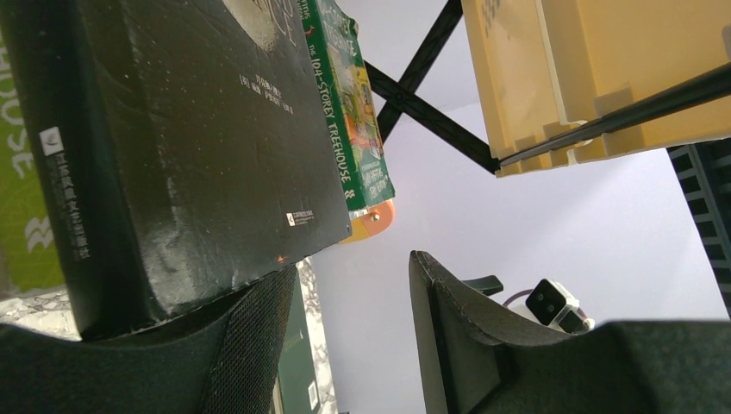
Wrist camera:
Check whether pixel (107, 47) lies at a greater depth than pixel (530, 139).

nope

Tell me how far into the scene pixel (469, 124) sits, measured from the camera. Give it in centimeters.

I'd estimate 103.3 cm.

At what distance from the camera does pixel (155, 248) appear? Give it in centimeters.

About 6.9 cm from the camera.

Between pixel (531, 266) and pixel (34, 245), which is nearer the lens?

Pixel (34, 245) is nearer the lens.

